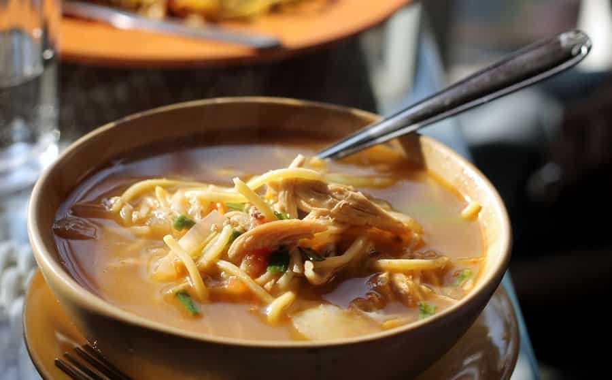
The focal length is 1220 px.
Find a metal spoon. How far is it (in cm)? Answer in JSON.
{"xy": [474, 91], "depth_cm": 45.9}
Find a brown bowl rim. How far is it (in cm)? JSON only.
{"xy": [211, 338], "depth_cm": 35.2}
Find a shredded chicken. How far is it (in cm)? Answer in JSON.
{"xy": [344, 206], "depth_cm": 42.4}
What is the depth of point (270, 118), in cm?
49.2
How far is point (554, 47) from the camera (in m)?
0.446
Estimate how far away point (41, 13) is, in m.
0.579
